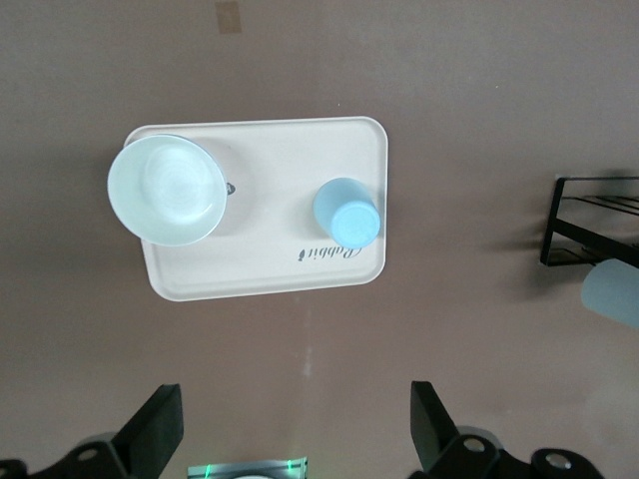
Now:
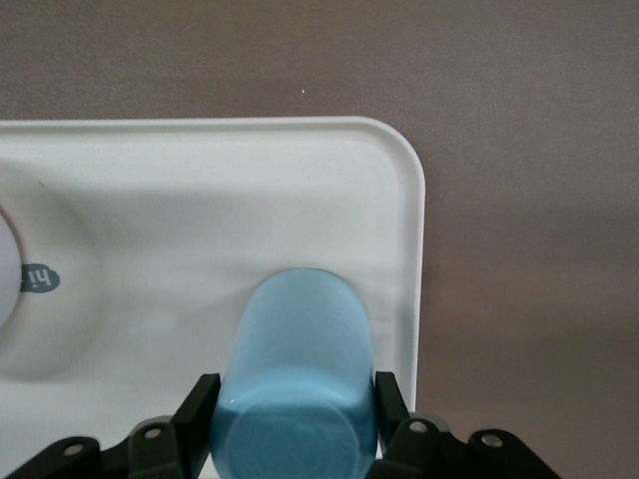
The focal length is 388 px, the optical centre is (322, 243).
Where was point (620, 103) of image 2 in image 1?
[461, 106]
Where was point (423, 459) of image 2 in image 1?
on the gripper
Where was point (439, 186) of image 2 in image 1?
[393, 142]
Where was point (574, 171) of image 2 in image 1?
[445, 134]
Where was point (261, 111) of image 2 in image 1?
[322, 113]
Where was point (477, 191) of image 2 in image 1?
[408, 143]
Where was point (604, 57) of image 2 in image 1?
[455, 88]
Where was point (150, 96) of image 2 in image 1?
[276, 108]
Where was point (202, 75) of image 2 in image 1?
[298, 99]
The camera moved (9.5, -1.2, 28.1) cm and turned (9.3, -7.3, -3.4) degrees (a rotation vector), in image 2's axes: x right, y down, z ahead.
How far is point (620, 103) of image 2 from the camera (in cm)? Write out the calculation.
Match in image 1: (461, 106)
Lens distortion: small
Corrected for the turn = (461, 106) rotated by (-9.3, 7.3, 3.4) degrees = (519, 178)
Parallax in x = 519 - 620 = -101 px
Pixels from centre = 519 - 322 = 197 px
Depth = (focal length × move right - pixels from centre × move ahead) / parallax = (388 × 9.5 - 197 × 28.1) / (-101) = (3686 - 5535.7) / (-101) = -1849.7 / (-101) = 18.3 cm
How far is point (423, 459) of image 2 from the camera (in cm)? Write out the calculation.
Match in image 1: it moves with the camera, so can't triangulate
Depth by eye ≈ 9.5 cm
